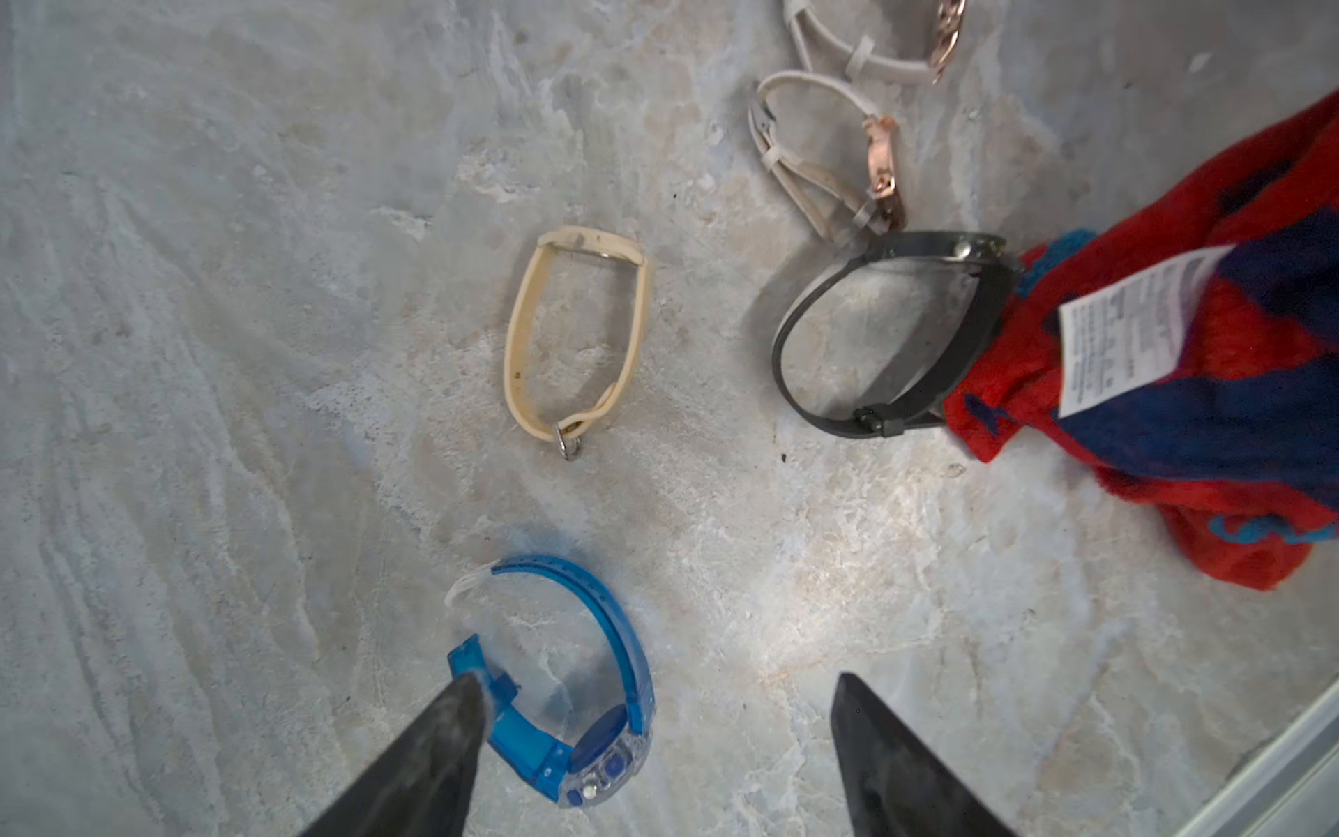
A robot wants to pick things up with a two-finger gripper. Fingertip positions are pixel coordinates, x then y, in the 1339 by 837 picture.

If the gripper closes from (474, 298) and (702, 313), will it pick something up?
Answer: Yes

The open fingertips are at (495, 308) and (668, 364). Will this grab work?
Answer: Yes

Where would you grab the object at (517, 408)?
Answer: [[494, 309], [662, 384]]

